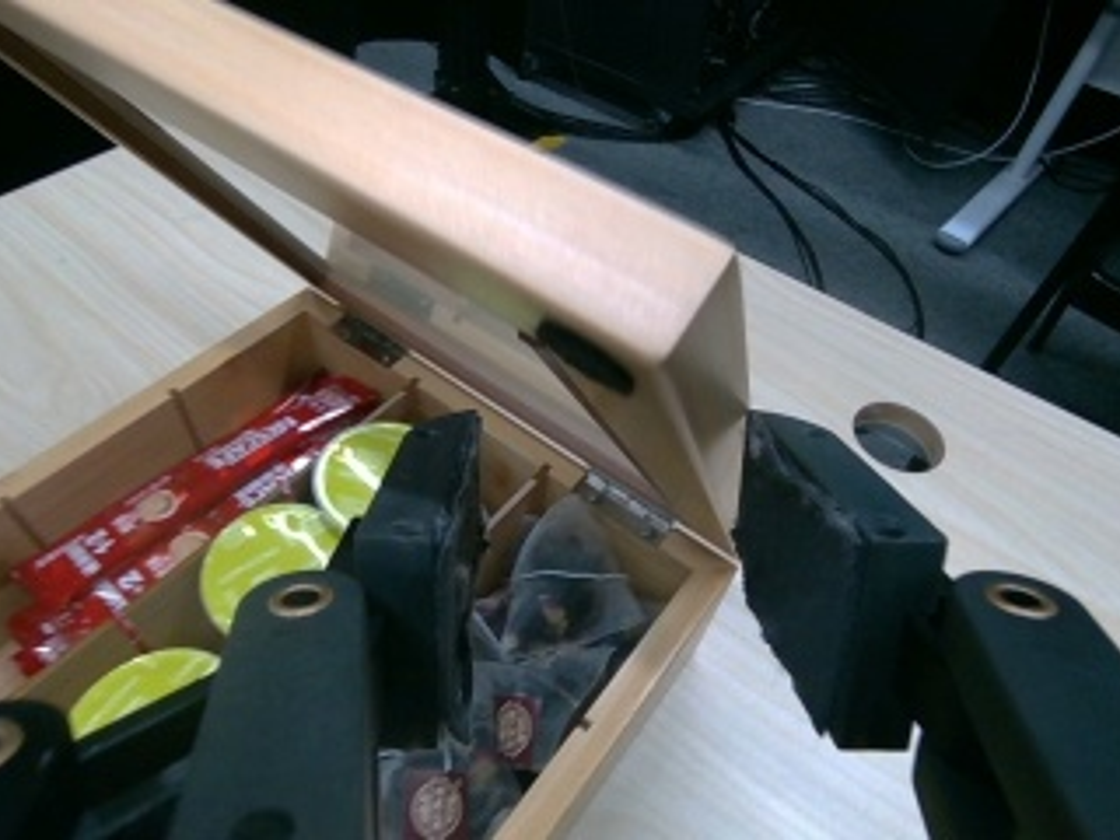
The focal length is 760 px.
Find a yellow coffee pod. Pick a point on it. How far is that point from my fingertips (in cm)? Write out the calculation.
Where the fingertips would meet: pixel (605, 463), depth ≈ 11.2 cm
Yellow coffee pod: pixel (281, 540), depth ≈ 26.9 cm
Ahead = object depth - fingertip depth = 26.9 - 11.2 = 15.7 cm
Right of the fingertips ≈ -10.2 cm
Down from the fingertips ≈ 3.7 cm
Distance = √(ahead² + right² + down²) = √(15.7² + (-10.2)² + 3.7²) = 19.1 cm
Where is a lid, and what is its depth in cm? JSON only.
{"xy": [600, 278], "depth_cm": 7.3}
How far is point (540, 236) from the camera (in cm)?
7.5
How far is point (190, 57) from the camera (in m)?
0.09
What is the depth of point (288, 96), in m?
0.09
